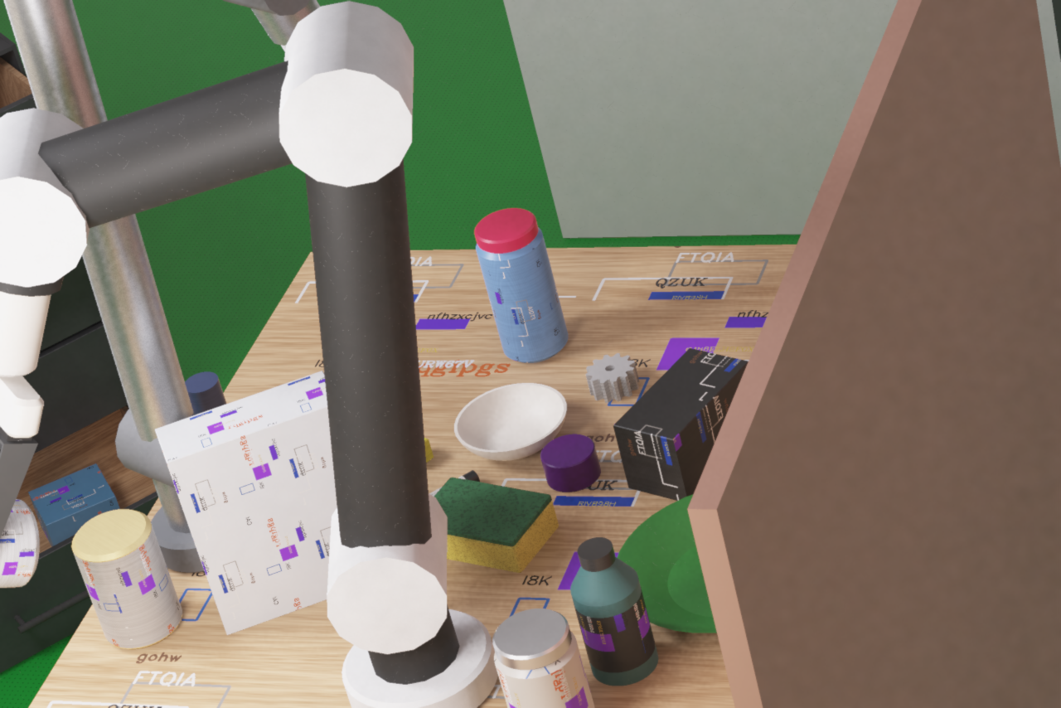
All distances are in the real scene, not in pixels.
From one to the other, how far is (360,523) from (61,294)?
1.92 meters

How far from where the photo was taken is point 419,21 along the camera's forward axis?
569.7cm

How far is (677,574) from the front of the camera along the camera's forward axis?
2.79 meters

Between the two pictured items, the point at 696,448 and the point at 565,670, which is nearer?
the point at 565,670

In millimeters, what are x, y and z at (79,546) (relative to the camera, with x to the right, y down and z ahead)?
(-404, 172, 2836)

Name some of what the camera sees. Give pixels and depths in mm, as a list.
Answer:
- can (127,579): 2829 mm
- gear (612,378): 3027 mm

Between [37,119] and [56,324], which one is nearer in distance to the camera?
[37,119]

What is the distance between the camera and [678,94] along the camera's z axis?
4.75 m

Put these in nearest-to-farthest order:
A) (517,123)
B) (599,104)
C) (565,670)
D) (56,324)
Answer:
(565,670)
(56,324)
(599,104)
(517,123)

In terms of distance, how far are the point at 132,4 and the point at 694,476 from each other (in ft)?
11.02

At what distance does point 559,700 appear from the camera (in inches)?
101.89

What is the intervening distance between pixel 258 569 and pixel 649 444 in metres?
0.37

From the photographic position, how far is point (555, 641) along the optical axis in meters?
2.57

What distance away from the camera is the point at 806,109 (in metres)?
4.69

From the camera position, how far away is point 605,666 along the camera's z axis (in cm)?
267.8

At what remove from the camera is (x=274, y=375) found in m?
3.21

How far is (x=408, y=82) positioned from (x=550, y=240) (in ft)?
8.48

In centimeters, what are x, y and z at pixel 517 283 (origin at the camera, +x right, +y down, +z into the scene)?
(-1.2, -6.8, 306.3)
